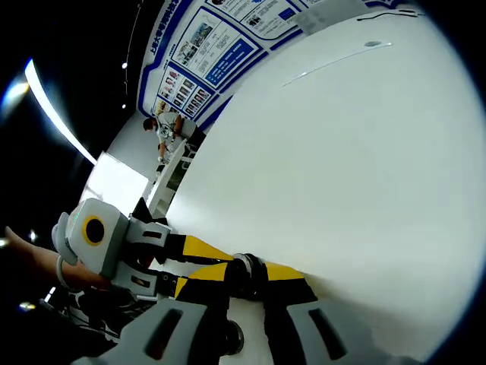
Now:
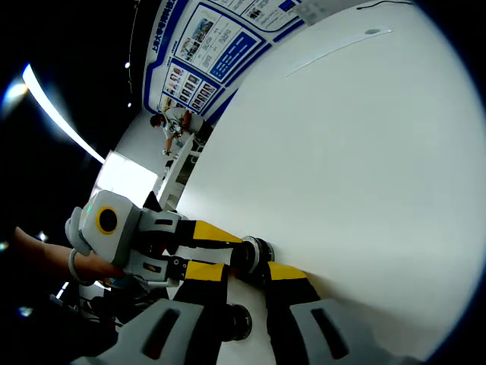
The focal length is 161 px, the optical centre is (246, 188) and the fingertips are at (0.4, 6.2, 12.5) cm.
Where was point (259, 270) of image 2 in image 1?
[248, 288]
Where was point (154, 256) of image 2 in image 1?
[143, 270]
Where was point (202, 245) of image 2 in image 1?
[192, 260]
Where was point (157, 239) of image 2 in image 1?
[145, 252]
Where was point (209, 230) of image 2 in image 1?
[199, 246]
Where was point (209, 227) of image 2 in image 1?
[199, 243]
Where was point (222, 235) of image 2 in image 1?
[212, 252]
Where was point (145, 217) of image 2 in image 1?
[133, 227]
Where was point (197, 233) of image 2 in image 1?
[186, 248]
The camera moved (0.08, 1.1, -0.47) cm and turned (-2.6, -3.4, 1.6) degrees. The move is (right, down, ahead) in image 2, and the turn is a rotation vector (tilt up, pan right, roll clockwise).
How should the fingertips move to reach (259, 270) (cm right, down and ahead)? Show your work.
In image 1: (248, 288)
Lens distortion: too large to triangulate
Estimated depth ≈ 12.1 cm
Right of the camera ≈ 1.1 cm
Down from the camera ≈ 6.8 cm
Offset = (right, down, depth) - fingertips = (1.1, 6.8, 12.1) - (0.4, 6.2, 12.5) = (0.7, 0.6, -0.4) cm
Between the fingers? yes
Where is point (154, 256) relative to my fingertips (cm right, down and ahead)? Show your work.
In image 1: (143, 270)
Lens distortion: too large to triangulate
Estimated depth ≈ 13.5 cm
Right of the camera ≈ -9.4 cm
Down from the camera ≈ 7.0 cm
Offset = (right, down, depth) - fingertips = (-9.4, 7.0, 13.5) - (0.4, 6.2, 12.5) = (-9.8, 0.8, 1.0) cm
Between the fingers? no
